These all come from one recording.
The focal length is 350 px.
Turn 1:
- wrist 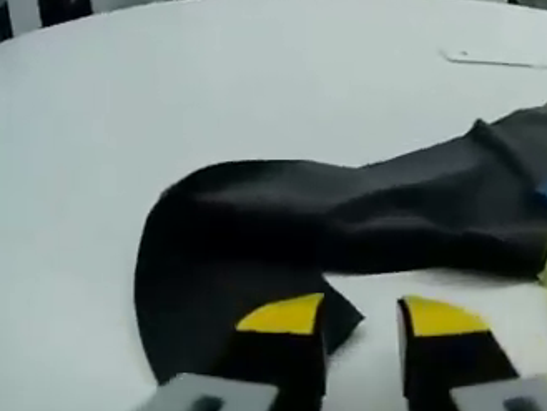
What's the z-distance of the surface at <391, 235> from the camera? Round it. ~16 cm
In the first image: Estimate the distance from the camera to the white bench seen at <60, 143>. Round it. ~31 cm
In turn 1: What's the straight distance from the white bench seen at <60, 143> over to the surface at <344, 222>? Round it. ~30 cm
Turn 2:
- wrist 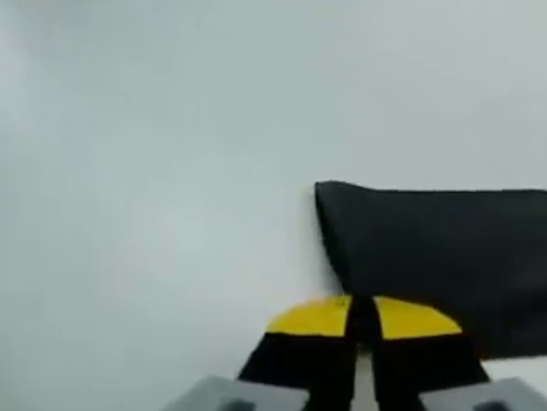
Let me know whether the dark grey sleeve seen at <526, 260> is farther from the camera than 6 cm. yep
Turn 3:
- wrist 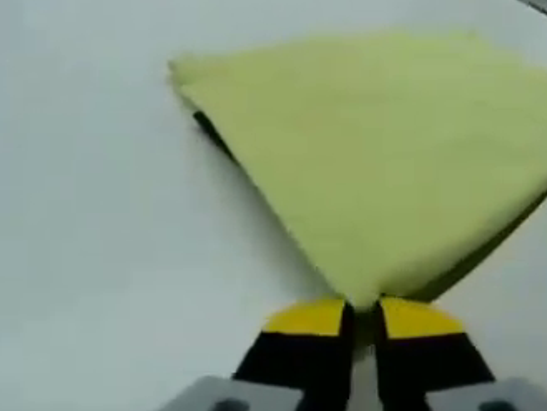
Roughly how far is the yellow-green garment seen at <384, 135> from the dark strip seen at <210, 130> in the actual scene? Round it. ~11 cm
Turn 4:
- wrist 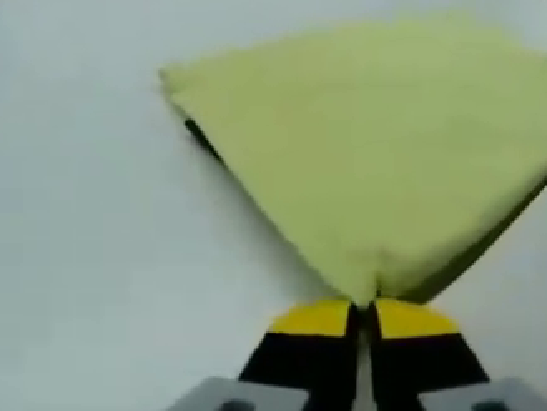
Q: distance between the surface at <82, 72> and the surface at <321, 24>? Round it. ~24 cm
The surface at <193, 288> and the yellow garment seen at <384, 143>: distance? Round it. ~13 cm
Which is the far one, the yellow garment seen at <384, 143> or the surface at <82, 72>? the surface at <82, 72>
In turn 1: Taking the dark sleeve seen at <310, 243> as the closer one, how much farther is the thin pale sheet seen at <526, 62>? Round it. ~20 cm
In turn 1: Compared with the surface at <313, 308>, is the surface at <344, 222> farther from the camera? yep
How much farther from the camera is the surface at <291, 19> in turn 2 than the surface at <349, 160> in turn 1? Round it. 13 cm
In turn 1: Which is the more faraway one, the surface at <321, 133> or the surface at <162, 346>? the surface at <321, 133>
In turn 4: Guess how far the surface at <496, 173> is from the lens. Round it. ~17 cm
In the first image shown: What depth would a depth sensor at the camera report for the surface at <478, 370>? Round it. ~7 cm
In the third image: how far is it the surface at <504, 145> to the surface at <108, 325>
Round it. ~25 cm
